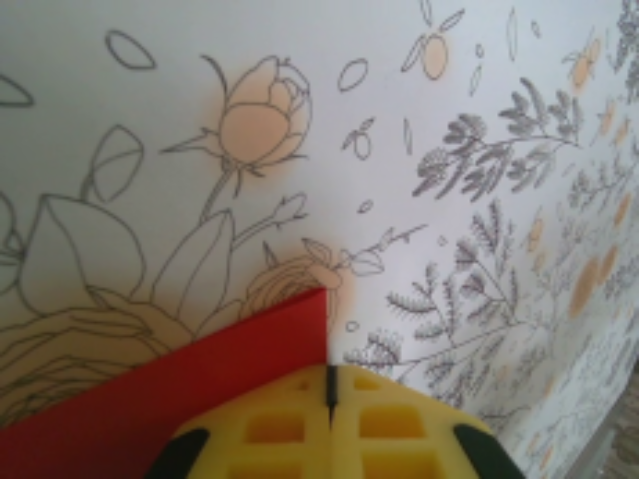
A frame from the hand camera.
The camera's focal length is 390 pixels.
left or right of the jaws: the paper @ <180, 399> left
